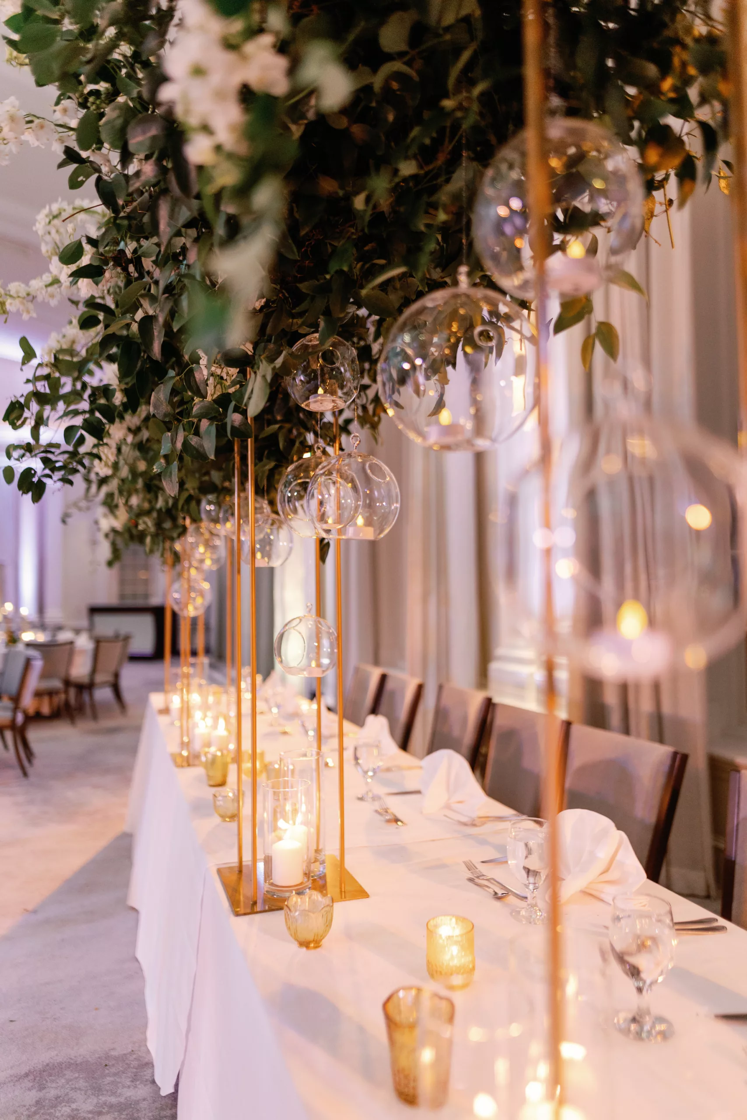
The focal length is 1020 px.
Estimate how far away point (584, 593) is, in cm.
78.9
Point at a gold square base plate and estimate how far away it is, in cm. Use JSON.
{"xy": [275, 902], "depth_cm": 152.4}
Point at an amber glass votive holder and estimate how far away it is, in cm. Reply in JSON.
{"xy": [420, 1045], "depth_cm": 103.8}
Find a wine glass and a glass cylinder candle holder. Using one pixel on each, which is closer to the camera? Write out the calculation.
Wine glass: pixel (643, 959), depth: about 116.3 cm
Glass cylinder candle holder: pixel (313, 775), depth: about 169.8 cm
Comparison: 116.3 < 169.8
Answer: wine glass
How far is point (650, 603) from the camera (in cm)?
79.3
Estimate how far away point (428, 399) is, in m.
1.07
